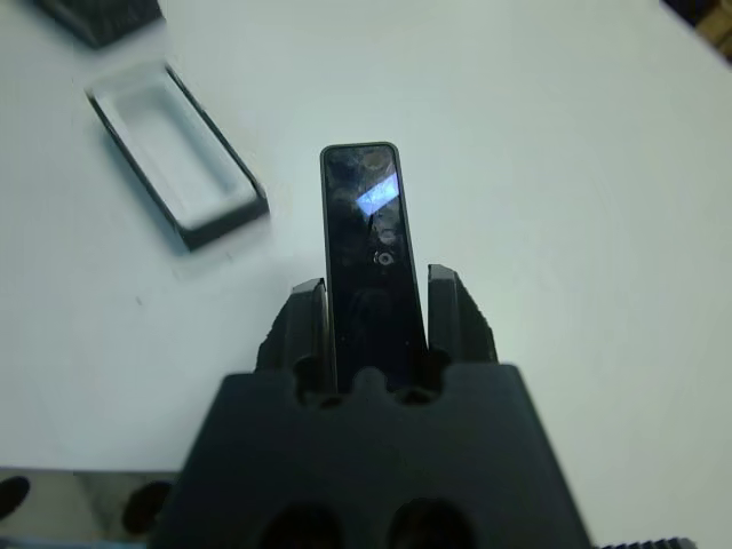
depth reading for the spot at (455, 66) - 11.0 in
the spot at (396, 78)–the spot at (328, 72) distance - 2.0 in
how much farther the spot at (528, 248) is than the spot at (243, 333) - 2.0 in
the spot at (342, 58) distance to camera - 10.2 in
the spot at (528, 248)–the spot at (342, 58) distance - 7.9 in
the spot at (455, 66) to the spot at (243, 333) straight line - 10.5 in
the spot at (673, 23) camera distance - 14.9 in
